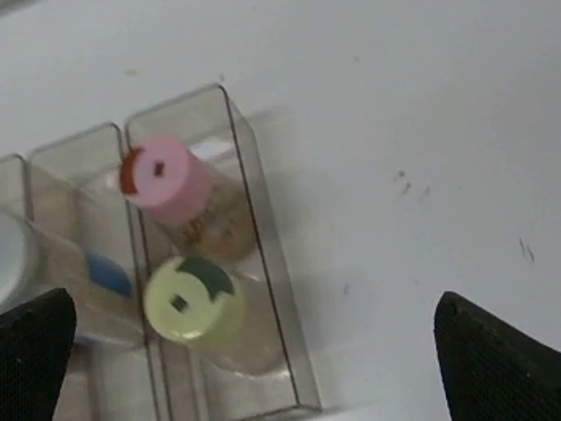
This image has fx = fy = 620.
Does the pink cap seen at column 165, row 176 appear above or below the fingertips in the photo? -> above
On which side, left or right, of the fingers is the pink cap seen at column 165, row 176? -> left
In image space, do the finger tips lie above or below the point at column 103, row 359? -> above
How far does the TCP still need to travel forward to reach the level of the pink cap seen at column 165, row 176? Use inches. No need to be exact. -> 7 in
